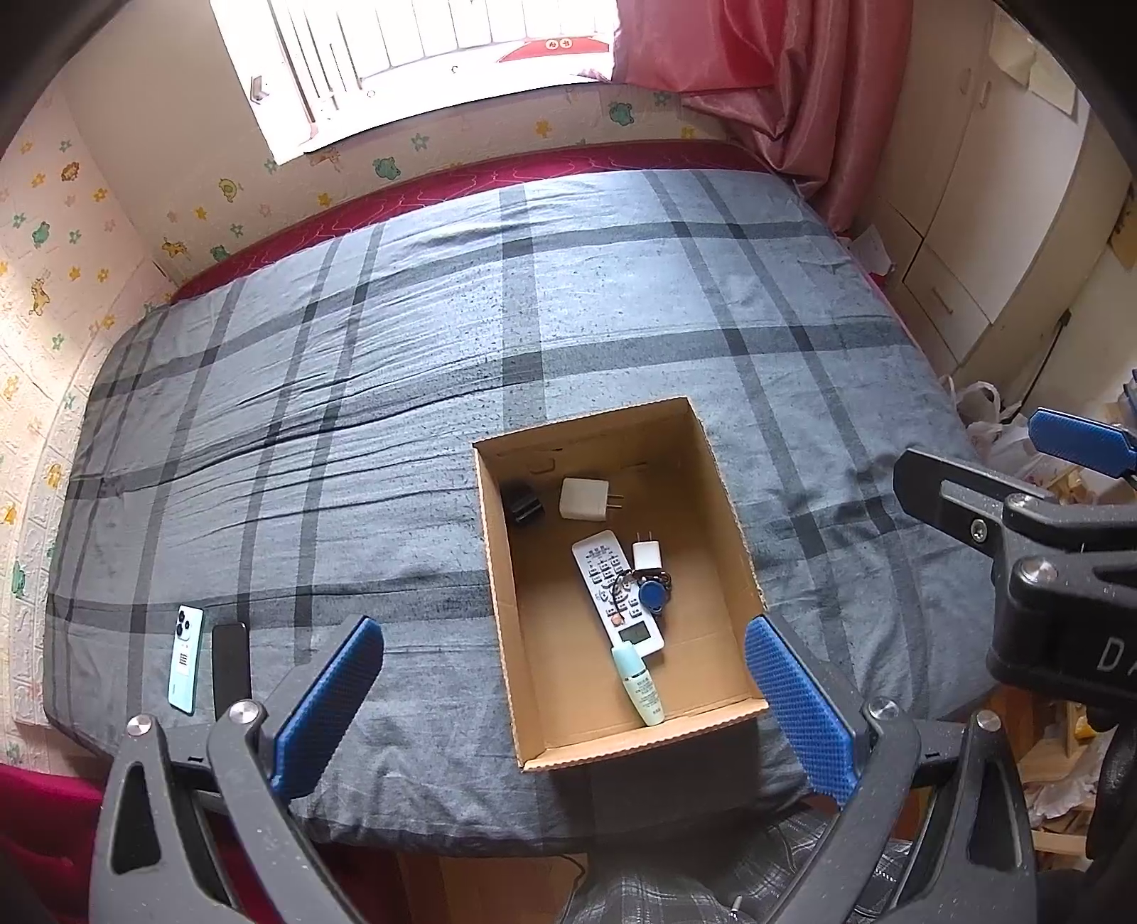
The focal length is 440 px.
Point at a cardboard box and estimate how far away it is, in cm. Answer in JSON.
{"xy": [570, 707], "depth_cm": 39.6}
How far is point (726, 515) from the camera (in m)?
0.371
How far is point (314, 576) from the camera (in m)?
0.486
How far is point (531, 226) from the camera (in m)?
0.727
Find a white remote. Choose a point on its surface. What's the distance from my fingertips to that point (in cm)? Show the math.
Where the fingertips would meet: pixel (560, 605), depth ≈ 13.1 cm
White remote: pixel (602, 559), depth ≈ 43.5 cm
Ahead = object depth - fingertip depth = 43.5 - 13.1 = 30.4 cm
Right of the fingertips ≈ 4.1 cm
Down from the fingertips ≈ 3.4 cm
Distance = √(ahead² + right² + down²) = √(30.4² + 4.1² + 3.4²) = 30.9 cm
